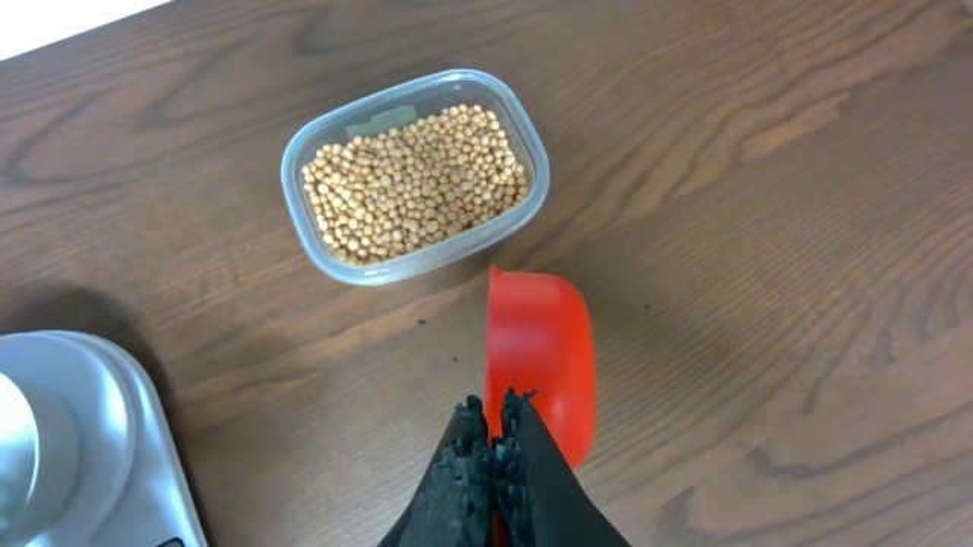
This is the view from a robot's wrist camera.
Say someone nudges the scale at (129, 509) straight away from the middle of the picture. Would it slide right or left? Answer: left
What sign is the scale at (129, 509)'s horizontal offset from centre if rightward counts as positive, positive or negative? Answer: negative
